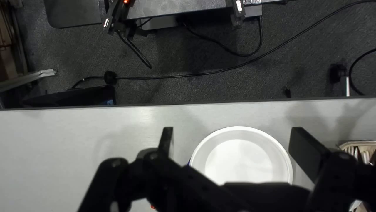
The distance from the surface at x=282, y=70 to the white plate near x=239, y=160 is 80.5 cm.
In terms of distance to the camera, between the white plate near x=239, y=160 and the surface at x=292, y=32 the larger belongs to the surface at x=292, y=32.
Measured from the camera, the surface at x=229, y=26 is 113.0 cm away.
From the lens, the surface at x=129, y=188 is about 11.1 cm away.
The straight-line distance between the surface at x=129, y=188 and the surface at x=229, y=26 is 114.5 cm.
